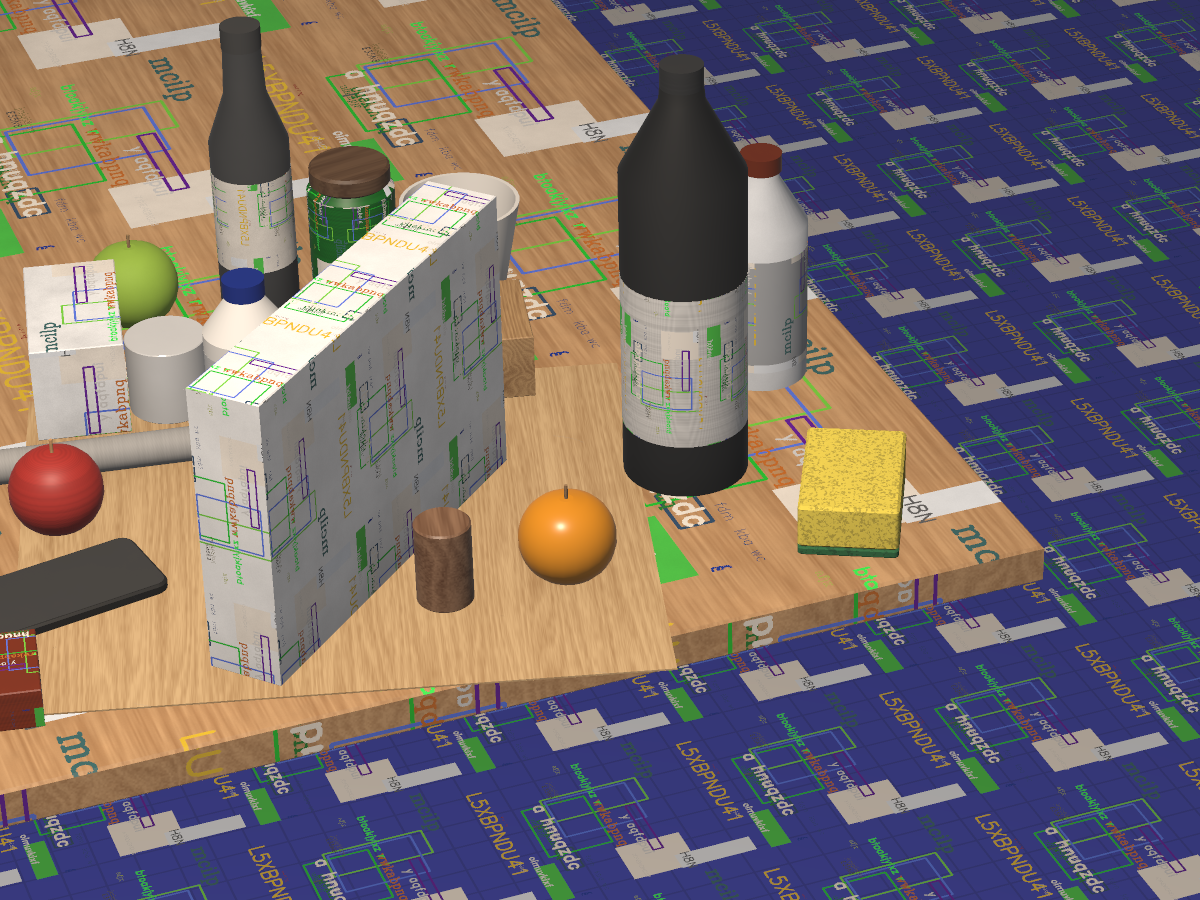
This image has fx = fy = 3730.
[request] depth from camera for the cylinder seen at (443, 559)
A. 4.76 m
B. 2.46 m
[reply] B
[request] How far away does the box seen at (347, 429) sit from the point where this was shot?
A. 8.04 m
B. 4.40 m
C. 2.41 m
D. 14.68 m
[reply] C
[request] Judging from the image, how far is the spot at pixel (1017, 695) from the box seen at (347, 429)?
A. 1.65 m
B. 2.69 m
C. 4.39 m
[reply] A
[request] Which is closest to the camera between the bottle seen at (683, 293) and the spot at pixel (856, 627)?
A. the spot at pixel (856, 627)
B. the bottle seen at (683, 293)
[reply] B
[request] How far away from the viewer does the spot at pixel (863, 512) sit?
A. 4.89 m
B. 2.51 m
C. 1.29 m
[reply] B
